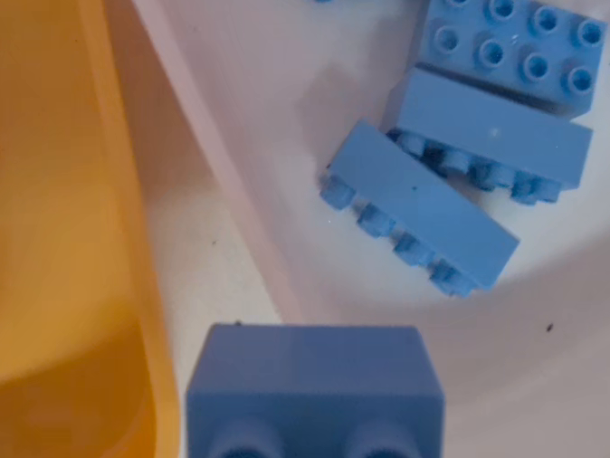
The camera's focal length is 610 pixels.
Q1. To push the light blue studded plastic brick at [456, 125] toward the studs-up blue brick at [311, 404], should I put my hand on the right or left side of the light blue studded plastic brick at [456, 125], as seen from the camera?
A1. right

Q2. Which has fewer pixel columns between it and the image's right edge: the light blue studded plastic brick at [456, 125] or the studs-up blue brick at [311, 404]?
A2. the light blue studded plastic brick

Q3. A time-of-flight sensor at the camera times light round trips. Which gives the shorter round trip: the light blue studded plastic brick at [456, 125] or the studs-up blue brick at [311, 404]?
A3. the studs-up blue brick

